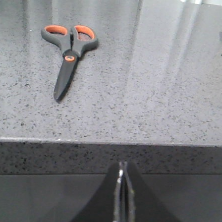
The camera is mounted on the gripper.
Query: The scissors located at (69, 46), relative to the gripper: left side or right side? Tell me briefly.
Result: I'd say left.
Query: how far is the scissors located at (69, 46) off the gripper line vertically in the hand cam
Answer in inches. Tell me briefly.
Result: About 1.6 inches up.
